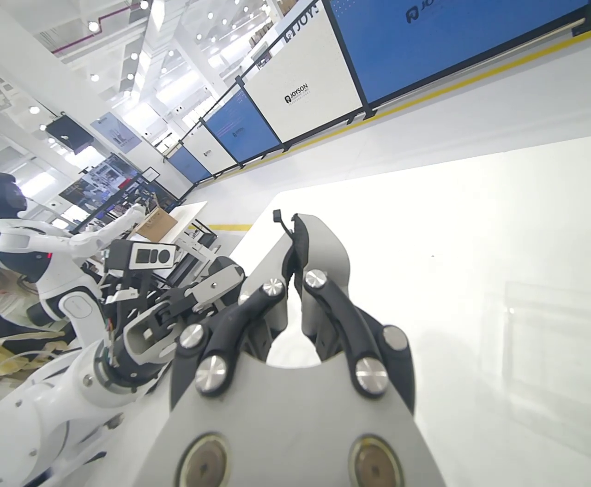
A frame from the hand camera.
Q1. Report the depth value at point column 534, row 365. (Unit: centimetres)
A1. Roughly 19.4 cm from the viewpoint.

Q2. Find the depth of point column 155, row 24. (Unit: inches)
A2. It's about 148.4 in away.

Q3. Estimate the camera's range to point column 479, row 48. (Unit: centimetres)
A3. Close to 160.4 cm.

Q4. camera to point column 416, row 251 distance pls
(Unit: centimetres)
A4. Maybe 33.1 cm.

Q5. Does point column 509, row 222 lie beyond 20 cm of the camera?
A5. yes

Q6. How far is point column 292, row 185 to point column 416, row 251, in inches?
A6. Approximately 80.2 in.

